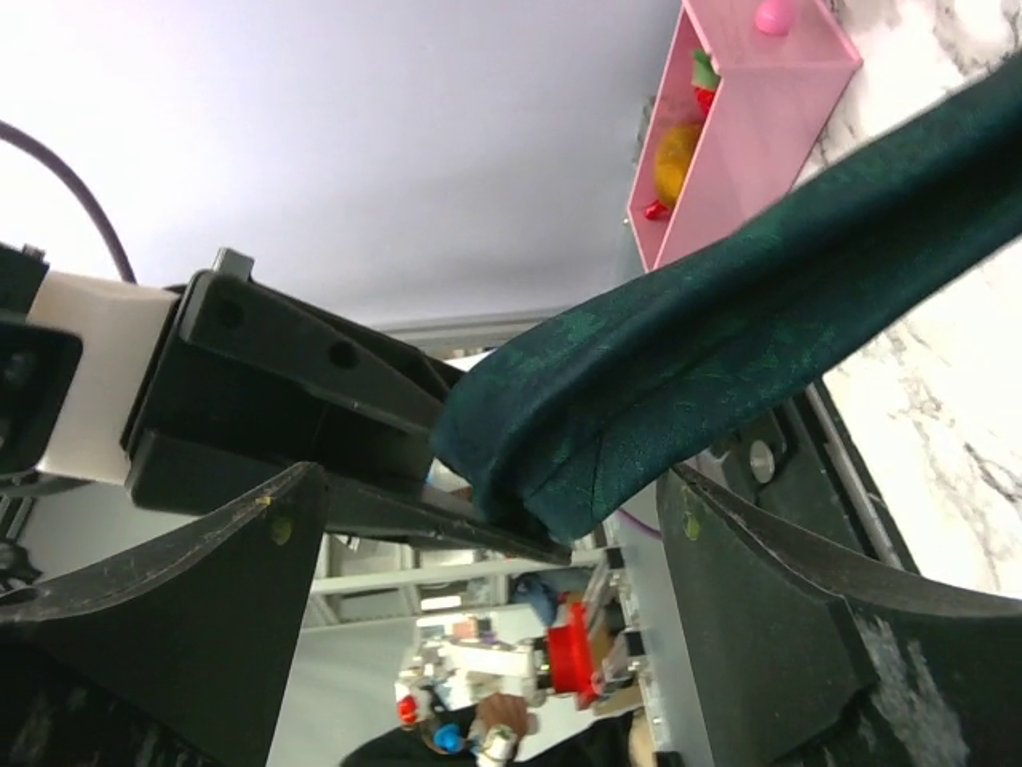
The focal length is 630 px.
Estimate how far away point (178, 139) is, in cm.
57.8
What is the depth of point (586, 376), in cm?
13.3
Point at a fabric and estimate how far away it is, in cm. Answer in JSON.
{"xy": [612, 392], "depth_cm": 13.6}
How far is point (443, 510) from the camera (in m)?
0.18
